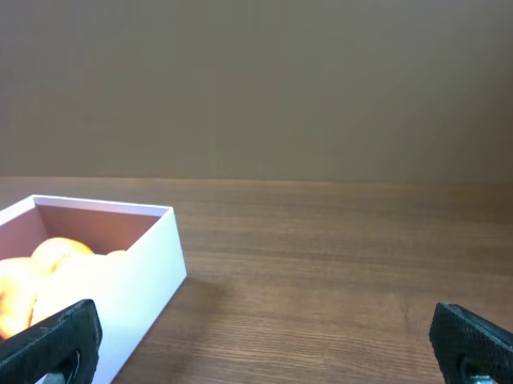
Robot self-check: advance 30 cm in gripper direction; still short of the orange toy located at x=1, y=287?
no
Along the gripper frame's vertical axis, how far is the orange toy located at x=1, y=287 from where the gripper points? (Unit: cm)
down by 11.4 cm
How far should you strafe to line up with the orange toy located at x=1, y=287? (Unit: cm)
left by 22.0 cm
